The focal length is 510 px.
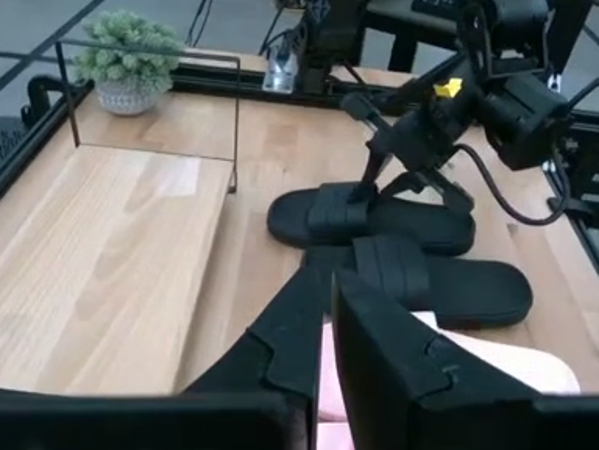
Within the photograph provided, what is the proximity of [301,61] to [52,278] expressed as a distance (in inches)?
20.92

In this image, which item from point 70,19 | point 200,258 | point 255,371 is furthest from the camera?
point 70,19

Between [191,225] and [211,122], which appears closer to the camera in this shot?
[191,225]

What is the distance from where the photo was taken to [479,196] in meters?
0.693

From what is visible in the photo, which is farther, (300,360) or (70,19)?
(70,19)

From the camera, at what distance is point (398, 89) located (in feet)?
2.650

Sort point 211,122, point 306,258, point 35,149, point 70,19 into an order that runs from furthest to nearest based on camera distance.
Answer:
point 70,19 > point 211,122 > point 35,149 > point 306,258

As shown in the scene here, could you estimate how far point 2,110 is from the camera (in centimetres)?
218.9

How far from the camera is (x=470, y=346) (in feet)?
1.550

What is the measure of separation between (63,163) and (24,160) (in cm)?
8.5

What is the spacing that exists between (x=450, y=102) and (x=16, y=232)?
1.474 ft

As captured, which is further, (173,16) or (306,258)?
(173,16)

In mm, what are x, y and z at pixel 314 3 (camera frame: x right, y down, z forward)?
(22, -332, 748)

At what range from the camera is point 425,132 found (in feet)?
1.623

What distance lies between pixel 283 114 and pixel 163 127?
19.0 cm

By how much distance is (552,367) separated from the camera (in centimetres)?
45.4

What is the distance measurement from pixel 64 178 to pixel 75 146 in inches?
4.72

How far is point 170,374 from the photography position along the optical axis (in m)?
0.399

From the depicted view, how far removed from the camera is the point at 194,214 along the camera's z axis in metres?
0.540

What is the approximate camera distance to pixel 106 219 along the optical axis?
0.522 metres

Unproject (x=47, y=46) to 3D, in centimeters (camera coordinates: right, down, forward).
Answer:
(-137.5, -97.3, 266.4)

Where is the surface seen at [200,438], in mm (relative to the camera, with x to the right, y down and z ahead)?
(-7, 15, 35)

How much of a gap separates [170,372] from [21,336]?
0.421 feet
